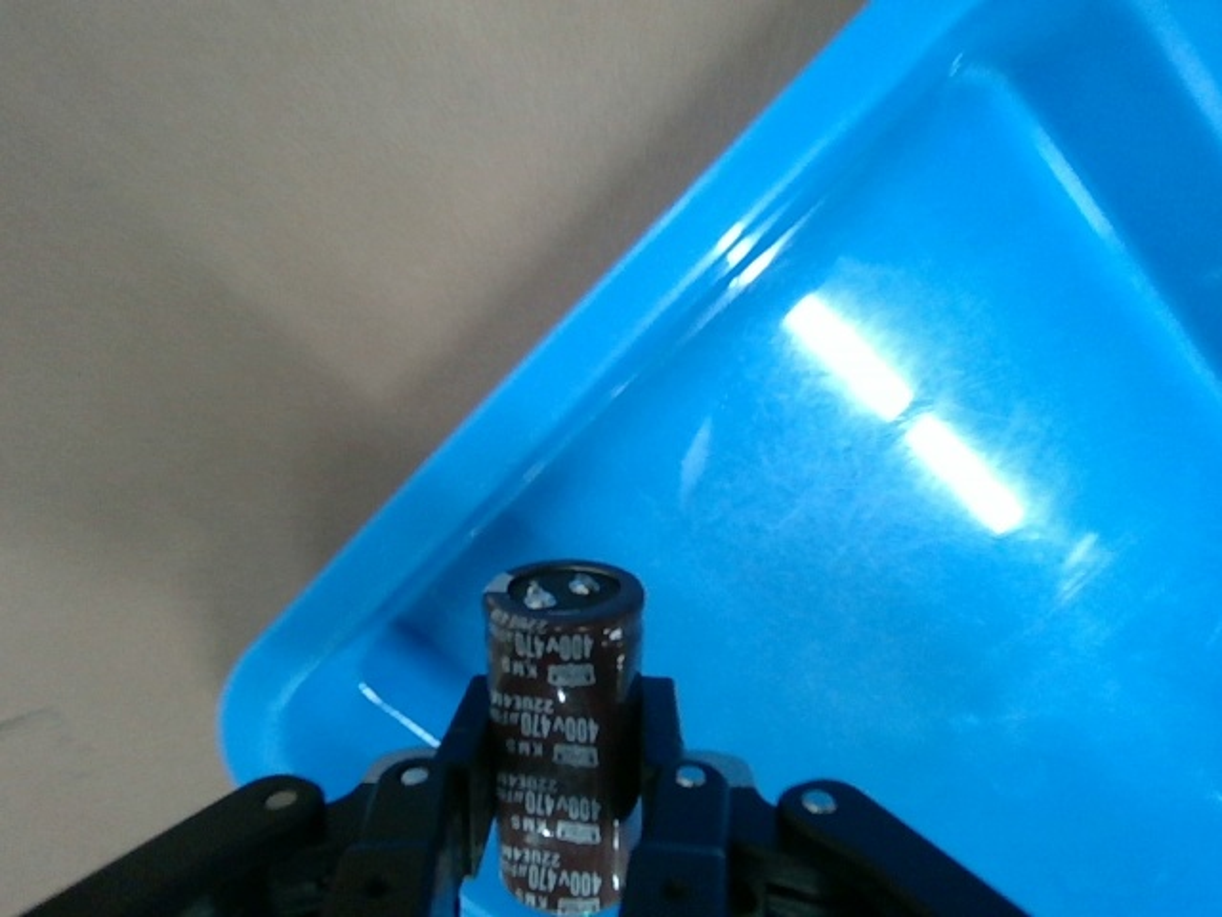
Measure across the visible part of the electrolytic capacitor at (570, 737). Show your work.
Physical span ≈ 2.5 cm
Edges: (497, 737), (634, 737)
Span in pixels = 634 - 497 = 137 px
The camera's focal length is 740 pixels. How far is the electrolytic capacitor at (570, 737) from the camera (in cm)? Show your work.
Depth = focal length · physical span / span in pixels = 740 · 2.5 / 137 = 13.5 cm
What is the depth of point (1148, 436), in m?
0.185
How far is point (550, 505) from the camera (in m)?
0.177
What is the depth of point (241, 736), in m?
0.160
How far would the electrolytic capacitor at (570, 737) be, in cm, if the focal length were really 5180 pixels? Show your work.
Depth = focal length · physical span / span in pixels = 5180 · 2.5 / 137 = 94.5 cm
